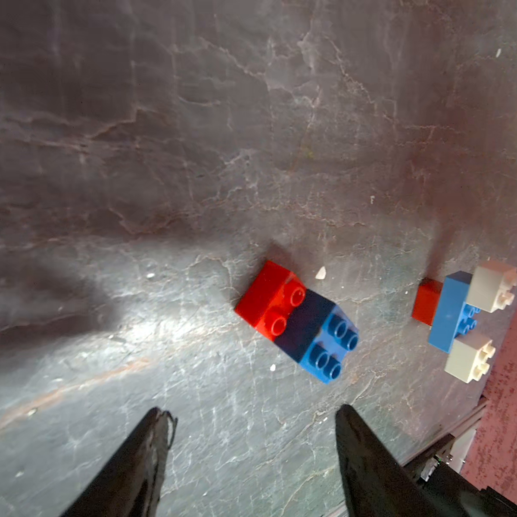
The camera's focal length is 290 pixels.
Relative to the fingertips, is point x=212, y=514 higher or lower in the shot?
Lower

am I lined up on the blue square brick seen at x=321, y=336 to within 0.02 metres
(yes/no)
No

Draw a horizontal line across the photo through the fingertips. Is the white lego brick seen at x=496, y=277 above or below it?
Above

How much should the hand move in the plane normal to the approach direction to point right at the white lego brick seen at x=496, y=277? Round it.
Right 0.19 metres and down 0.03 metres

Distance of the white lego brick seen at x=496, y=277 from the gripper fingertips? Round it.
About 0.23 metres

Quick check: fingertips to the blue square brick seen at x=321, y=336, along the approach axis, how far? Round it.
About 0.04 metres

